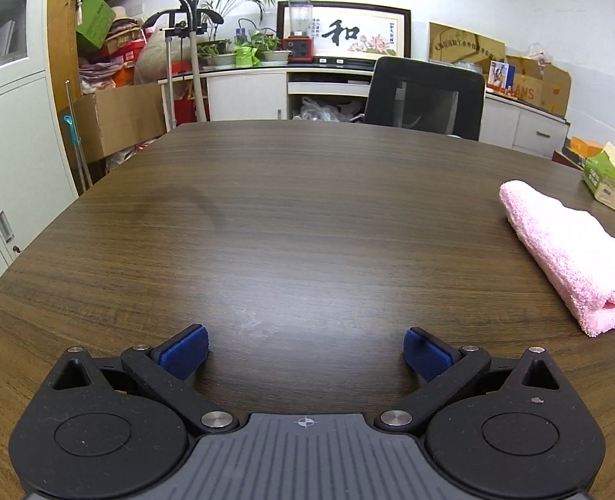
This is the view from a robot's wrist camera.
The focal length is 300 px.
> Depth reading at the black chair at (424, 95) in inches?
The black chair at (424, 95) sits about 37.7 inches away.
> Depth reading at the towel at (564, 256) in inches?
The towel at (564, 256) sits about 6.7 inches away.
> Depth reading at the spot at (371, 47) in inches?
The spot at (371, 47) sits about 61.6 inches away.
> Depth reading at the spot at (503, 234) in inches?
The spot at (503, 234) sits about 9.4 inches away.
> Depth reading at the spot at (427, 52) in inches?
The spot at (427, 52) sits about 61.1 inches away.
